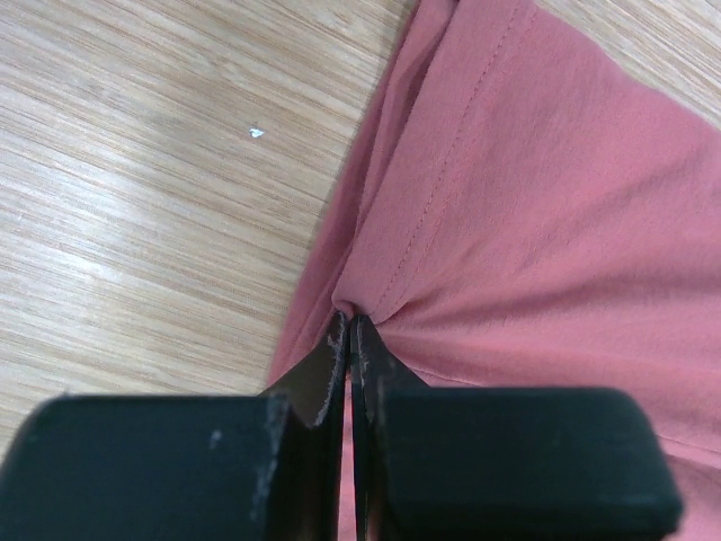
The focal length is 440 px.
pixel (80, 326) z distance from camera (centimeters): 14.0
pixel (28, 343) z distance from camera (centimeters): 13.8
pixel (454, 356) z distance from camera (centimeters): 16.4
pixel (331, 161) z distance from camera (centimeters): 14.3
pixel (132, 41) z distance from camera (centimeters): 12.4
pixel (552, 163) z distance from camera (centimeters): 15.2
